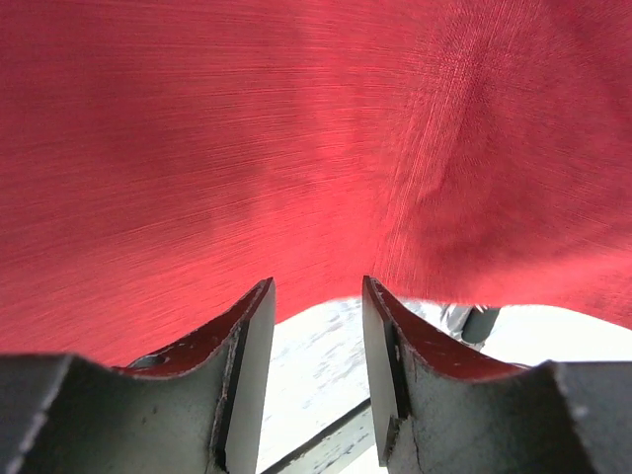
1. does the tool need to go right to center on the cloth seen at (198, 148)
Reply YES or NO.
NO
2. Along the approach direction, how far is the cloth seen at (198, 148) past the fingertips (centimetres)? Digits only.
3.3
